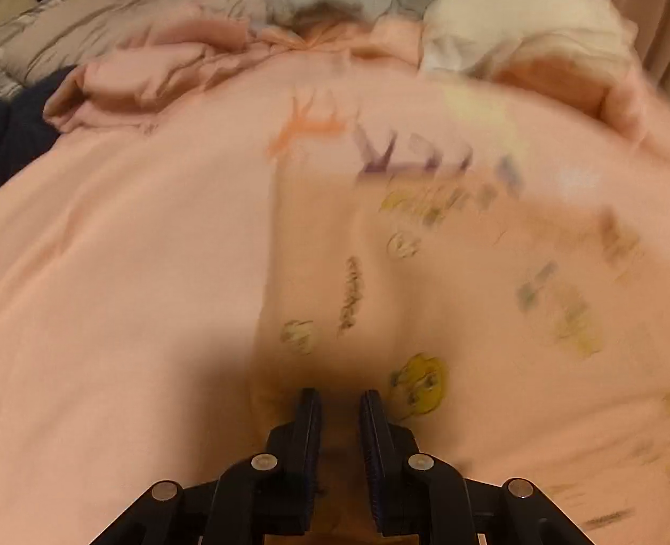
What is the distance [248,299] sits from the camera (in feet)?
0.432

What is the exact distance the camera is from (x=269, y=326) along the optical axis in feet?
0.411

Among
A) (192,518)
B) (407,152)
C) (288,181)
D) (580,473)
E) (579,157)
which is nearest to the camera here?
(192,518)

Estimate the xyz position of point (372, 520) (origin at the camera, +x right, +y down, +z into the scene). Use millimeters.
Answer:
(13, 82, 86)

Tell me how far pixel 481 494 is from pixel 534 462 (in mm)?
62

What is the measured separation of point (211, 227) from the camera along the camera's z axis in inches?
5.98

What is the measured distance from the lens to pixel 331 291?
5.37 inches

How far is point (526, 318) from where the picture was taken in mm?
137

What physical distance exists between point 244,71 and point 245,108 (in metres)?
0.095

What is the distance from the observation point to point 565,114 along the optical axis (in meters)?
0.258

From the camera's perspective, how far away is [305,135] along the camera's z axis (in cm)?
20.1

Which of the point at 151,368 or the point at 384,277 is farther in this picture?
the point at 384,277

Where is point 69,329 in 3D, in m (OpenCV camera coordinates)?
(-0.124, 0.021, 0.115)

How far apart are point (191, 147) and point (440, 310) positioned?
0.171 meters

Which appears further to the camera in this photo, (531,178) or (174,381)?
(531,178)

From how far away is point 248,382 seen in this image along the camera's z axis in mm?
113

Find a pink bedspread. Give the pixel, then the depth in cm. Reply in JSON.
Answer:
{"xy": [98, 271], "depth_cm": 13.2}

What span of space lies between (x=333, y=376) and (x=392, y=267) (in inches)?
2.26

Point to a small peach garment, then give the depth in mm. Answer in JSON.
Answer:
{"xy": [445, 299], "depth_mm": 140}
